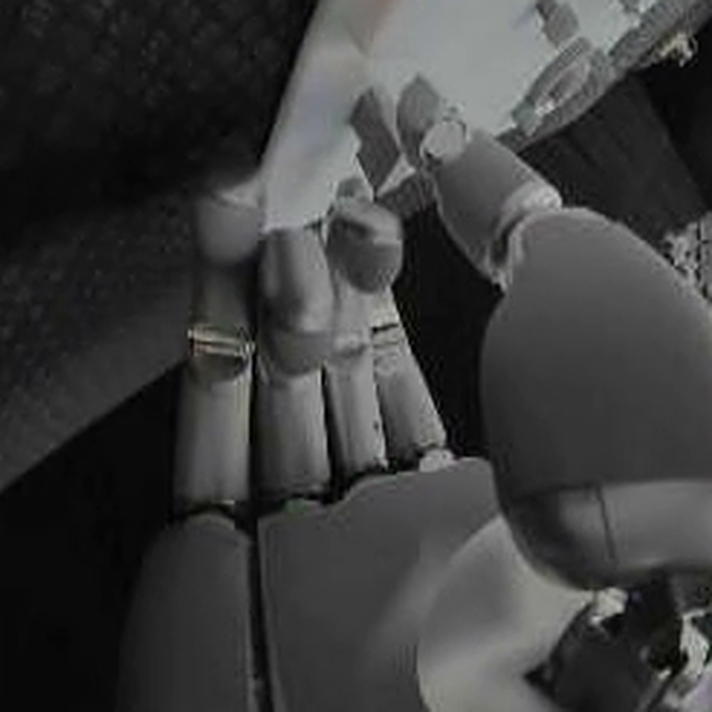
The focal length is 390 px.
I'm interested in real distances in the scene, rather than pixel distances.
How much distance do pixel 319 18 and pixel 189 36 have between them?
29 millimetres

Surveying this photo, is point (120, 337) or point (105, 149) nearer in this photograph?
point (105, 149)

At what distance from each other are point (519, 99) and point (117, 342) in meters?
0.27

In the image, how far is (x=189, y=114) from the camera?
8.6 cm

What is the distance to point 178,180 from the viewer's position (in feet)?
0.34

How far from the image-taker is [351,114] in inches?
4.54

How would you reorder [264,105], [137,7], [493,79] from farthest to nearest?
[493,79] > [264,105] > [137,7]

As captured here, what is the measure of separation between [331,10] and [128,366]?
0.18 meters

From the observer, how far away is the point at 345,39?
3.22 inches

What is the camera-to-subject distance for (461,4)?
0.08 meters

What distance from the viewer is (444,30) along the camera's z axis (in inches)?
3.32

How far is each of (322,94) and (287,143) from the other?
0.057ft

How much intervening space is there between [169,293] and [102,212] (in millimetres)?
70

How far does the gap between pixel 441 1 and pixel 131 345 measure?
0.18 metres

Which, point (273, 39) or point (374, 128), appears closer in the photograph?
point (273, 39)

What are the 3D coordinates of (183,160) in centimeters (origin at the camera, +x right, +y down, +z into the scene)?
(-5.0, -4.0, 10.0)

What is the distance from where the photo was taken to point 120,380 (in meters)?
0.20

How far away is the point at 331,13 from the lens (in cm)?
7.1

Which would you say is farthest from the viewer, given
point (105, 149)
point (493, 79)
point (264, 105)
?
point (493, 79)

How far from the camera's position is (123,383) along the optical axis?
207 millimetres

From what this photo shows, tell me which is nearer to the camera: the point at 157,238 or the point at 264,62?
the point at 264,62

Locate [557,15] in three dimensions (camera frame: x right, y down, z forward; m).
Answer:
(0.060, -0.084, 0.090)

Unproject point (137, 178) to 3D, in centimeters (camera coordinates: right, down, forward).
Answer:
(-6.0, -3.3, 9.3)
